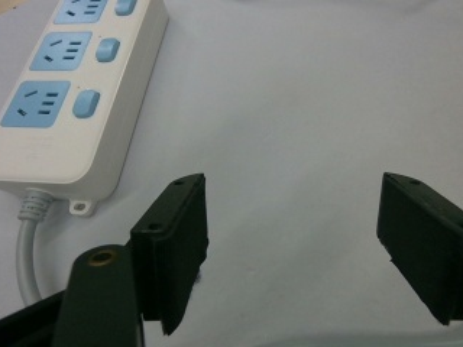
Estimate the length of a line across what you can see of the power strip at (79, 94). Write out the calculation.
Physical span: about 7.5 cm
Edge pixels: (21, 74), (136, 114)
Span in pixels = sqrt((136 - 21)^2 + (114 - 74)^2) = 122 px
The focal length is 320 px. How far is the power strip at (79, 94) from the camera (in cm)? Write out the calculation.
Depth = focal length * physical span / span in pixels = 320 * 7.5 / 122 = 19.7 cm
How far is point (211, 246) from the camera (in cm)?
17.0
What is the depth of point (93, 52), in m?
0.200
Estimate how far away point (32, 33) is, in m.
0.261
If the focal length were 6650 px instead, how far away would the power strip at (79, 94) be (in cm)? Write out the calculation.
Depth = focal length * physical span / span in pixels = 6650 * 7.5 / 122 = 408.8 cm
